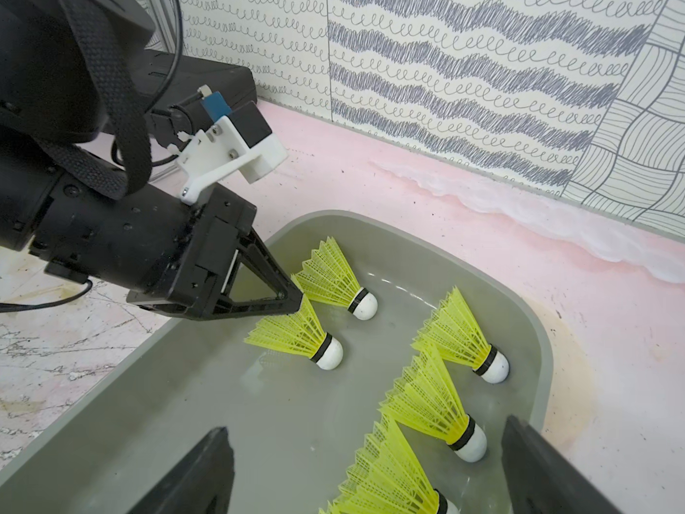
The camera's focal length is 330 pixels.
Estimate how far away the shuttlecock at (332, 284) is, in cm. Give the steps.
Physical span ~ 6.8 cm
Edges: (311, 254), (354, 315)
Span in pixels = sqrt((354 - 311)**2 + (315 - 254)**2) = 75 px
Depth = focal length * physical span / span in pixels = 330 * 6.8 / 75 = 29.9 cm
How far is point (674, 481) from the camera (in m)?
0.248
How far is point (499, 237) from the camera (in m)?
0.413
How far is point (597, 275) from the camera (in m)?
0.377
